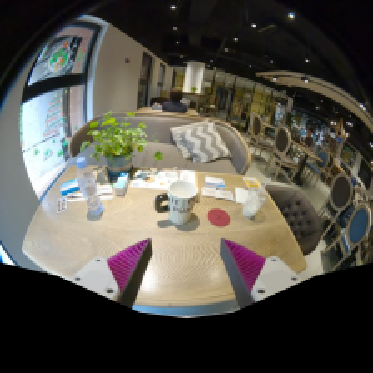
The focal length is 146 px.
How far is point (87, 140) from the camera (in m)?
1.286
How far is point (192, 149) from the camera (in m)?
1.325
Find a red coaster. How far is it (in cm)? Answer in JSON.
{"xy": [219, 217], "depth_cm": 53.6}
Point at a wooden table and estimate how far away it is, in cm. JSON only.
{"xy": [167, 242], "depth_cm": 42.3}
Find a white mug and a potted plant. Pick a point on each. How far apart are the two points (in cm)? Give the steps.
White mug: pixel (182, 203), depth ≈ 41.4 cm
Potted plant: pixel (117, 142), depth ≈ 52.3 cm
Difference across the image ≈ 35.3 cm
Depth difference = 52.3 - 41.4 = 10.9 cm
Straight-line distance = sqrt(difference across the image^2 + depth difference^2) = sqrt(35.3^2 + 10.9^2) = 36.9 cm
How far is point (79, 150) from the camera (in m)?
1.166
